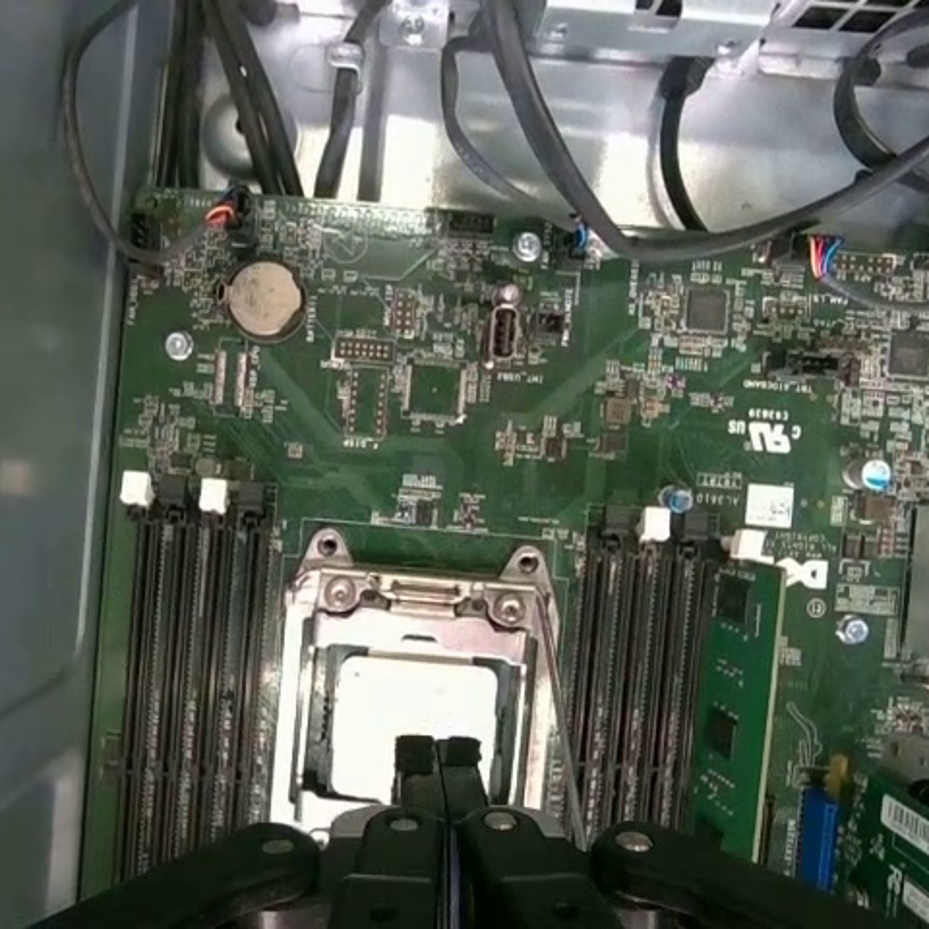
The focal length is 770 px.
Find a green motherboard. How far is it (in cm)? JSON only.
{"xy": [424, 391], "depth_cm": 21.4}
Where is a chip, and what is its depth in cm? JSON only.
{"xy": [707, 304], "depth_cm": 21.3}
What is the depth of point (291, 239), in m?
0.214
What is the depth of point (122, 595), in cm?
21.4
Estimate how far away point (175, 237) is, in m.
0.214
